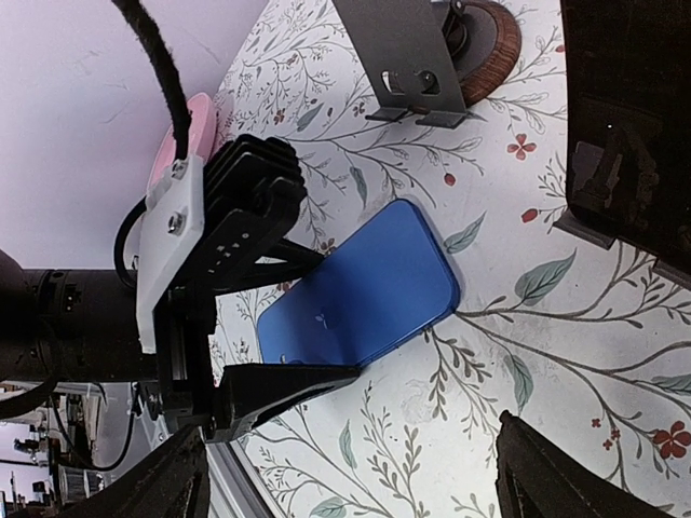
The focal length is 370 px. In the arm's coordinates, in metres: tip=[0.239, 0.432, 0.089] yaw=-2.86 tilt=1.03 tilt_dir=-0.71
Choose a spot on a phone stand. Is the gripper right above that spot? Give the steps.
Phone stand: at (402, 54)
Spot straight below the gripper: (471, 416)
Offset right in the image ≈ 0.009 m (measured in the arm's xy plane; from this camera angle, the point appears left of the landing spot)
Offset up in the image ≈ 0.179 m
Image right, in the arm's axes = (cos(yaw), sin(yaw)) = (cos(-2.86), sin(-2.86)) = (-0.961, -0.278)
Image up, in the arm's axes = (-sin(yaw), cos(yaw)) = (0.278, -0.961)
Move = offset right × image right + offset up × image up = 0.009 × (-0.961, -0.278) + 0.179 × (0.278, -0.961) = (0.041, -0.175) m
Goal = tip + move = (0.239, 0.432) + (0.041, -0.175) = (0.280, 0.257) m
Length of the move = √(0.041² + (-0.175)²) = 0.180 m
Lined up (within 0.02 m)? 0.180 ≥ 0.02, so no
